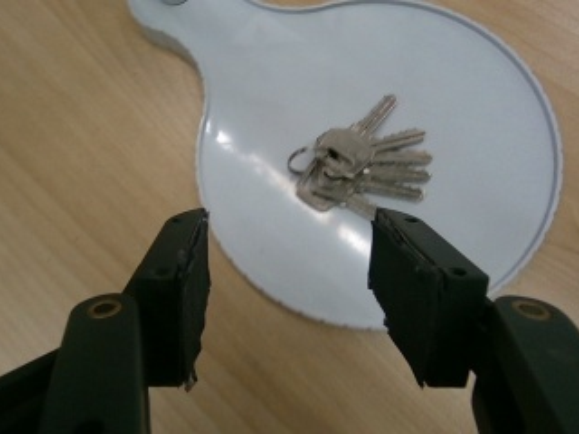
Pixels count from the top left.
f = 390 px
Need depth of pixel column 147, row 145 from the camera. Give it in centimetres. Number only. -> 21.4
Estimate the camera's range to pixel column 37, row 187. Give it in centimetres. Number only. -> 21.2
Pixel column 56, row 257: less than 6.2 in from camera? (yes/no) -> no
